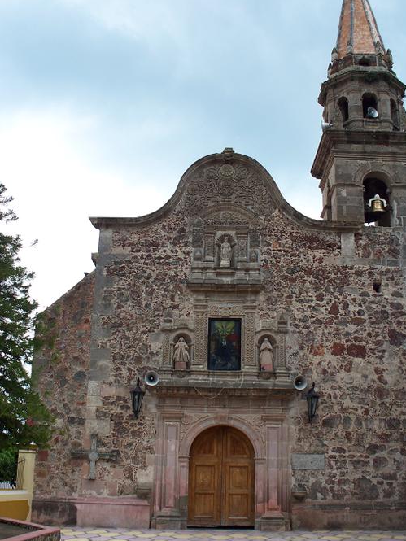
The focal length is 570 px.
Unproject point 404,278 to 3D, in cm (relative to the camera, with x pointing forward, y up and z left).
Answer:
(1333, -19, -479)

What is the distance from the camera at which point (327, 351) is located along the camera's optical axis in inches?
503

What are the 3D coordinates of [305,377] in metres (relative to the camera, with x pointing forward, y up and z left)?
(12.56, -2.39, -2.28)

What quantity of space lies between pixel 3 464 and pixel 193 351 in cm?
554

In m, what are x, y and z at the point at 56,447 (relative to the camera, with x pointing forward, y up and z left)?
(12.38, -3.85, 3.17)

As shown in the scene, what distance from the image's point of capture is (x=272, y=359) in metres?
12.6

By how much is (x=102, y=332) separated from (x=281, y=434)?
15.1ft

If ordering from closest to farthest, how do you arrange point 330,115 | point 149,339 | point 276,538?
point 276,538
point 149,339
point 330,115

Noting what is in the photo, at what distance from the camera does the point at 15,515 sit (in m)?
11.8

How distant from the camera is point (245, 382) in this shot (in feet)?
40.3

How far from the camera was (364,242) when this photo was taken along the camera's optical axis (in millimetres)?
13586

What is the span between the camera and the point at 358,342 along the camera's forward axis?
42.2 ft

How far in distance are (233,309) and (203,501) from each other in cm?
420

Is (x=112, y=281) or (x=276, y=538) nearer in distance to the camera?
(x=276, y=538)

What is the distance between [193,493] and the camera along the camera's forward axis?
39.7 feet

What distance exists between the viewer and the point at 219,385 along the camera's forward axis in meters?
12.2

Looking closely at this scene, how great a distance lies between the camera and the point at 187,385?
12221 mm

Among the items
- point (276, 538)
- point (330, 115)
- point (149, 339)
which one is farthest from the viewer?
point (330, 115)

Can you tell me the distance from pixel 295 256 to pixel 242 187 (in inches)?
85.4

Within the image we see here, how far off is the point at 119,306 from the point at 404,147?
8206 millimetres

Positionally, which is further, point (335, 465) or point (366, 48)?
point (366, 48)

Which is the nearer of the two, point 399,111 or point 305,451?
point 305,451

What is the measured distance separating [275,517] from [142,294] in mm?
5601
